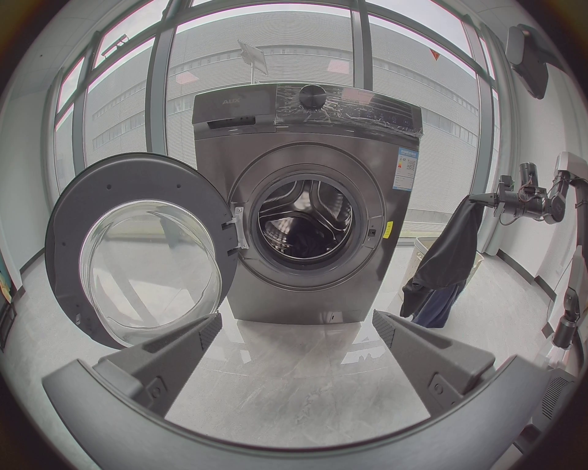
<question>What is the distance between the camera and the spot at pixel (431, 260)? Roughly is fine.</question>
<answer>Approximately 0.35 metres</answer>
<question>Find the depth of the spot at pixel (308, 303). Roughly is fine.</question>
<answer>Approximately 0.57 metres</answer>
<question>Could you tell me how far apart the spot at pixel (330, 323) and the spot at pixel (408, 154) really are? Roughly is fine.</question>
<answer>Approximately 0.70 metres</answer>
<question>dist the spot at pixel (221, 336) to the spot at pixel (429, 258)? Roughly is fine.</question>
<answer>Approximately 0.82 metres</answer>
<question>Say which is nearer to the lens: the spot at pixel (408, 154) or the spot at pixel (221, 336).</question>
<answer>The spot at pixel (408, 154)</answer>
